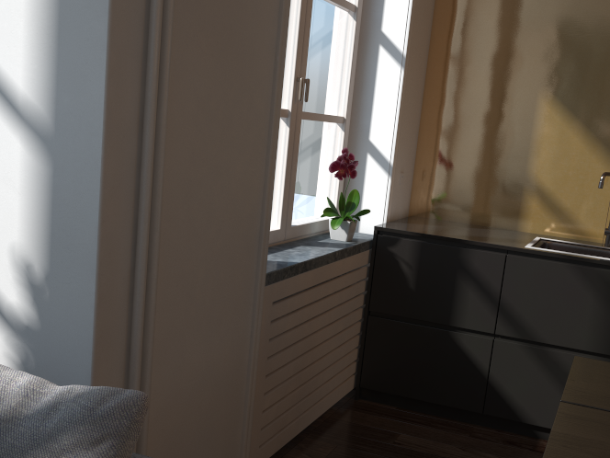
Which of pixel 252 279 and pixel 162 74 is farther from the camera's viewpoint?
pixel 252 279

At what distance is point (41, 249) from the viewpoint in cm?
201

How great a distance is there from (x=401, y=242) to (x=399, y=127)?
61 cm

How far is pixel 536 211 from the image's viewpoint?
14.1 feet

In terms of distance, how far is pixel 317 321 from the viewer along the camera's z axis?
3.41m

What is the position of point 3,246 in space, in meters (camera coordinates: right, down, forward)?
(-0.75, 0.05, 2.06)

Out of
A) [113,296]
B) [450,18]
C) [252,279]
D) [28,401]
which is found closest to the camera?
[28,401]

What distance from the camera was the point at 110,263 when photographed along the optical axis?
200cm

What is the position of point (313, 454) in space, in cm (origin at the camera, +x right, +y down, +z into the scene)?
(4, 94, 332)

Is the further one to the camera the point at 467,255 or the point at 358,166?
the point at 358,166

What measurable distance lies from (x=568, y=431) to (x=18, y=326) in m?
1.39

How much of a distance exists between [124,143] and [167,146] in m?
0.19

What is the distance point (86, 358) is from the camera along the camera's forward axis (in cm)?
199

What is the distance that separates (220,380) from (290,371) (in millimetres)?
595

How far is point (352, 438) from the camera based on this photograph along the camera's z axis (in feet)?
11.6

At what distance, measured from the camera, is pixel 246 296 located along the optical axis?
2744mm

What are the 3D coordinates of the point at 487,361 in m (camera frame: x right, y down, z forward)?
(0.86, 0.63, 3.77)

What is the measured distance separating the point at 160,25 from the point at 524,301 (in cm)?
231

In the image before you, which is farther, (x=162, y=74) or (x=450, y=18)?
(x=450, y=18)

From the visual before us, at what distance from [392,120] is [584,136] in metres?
1.02

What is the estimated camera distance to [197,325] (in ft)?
8.04

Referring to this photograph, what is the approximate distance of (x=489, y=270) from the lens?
373cm

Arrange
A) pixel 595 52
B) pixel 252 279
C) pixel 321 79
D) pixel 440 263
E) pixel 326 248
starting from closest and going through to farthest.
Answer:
pixel 252 279 < pixel 326 248 < pixel 440 263 < pixel 595 52 < pixel 321 79
